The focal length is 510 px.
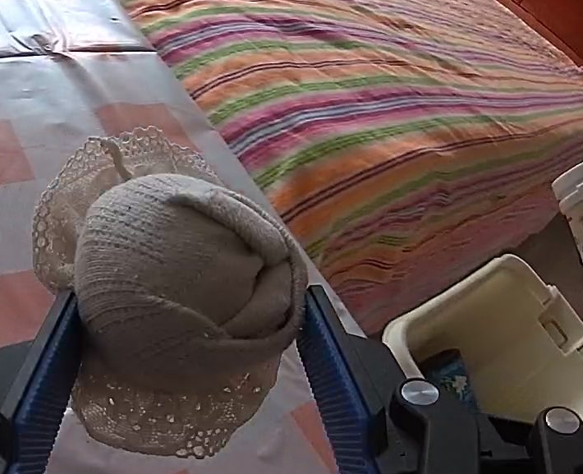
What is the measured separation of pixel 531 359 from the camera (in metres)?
0.41

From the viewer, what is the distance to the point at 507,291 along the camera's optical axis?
1.372 ft

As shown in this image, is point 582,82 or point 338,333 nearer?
point 338,333

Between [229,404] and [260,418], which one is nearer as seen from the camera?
[229,404]

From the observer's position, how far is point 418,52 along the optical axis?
0.69m

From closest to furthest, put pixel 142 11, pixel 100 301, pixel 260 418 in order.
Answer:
pixel 100 301, pixel 260 418, pixel 142 11

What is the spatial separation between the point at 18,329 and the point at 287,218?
20.8cm

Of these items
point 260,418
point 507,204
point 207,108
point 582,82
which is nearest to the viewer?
point 260,418

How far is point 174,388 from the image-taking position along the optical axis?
0.11 meters

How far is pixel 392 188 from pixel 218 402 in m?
0.34

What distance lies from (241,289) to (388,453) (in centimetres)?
4.8

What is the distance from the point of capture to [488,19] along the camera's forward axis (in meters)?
1.42

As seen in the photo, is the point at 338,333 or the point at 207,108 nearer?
the point at 338,333

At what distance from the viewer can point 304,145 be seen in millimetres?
385

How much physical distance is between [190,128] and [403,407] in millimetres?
287

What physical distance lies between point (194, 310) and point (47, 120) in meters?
0.23

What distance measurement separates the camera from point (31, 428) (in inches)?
2.88

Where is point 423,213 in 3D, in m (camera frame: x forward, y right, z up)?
(0.516, 0.138, 0.021)

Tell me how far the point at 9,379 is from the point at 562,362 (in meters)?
0.44

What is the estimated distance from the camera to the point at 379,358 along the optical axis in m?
0.10

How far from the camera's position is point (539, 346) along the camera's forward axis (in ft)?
1.34

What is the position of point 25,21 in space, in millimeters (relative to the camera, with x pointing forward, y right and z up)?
(333, -207, 169)

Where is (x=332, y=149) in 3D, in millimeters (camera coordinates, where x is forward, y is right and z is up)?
(394, 33, 68)
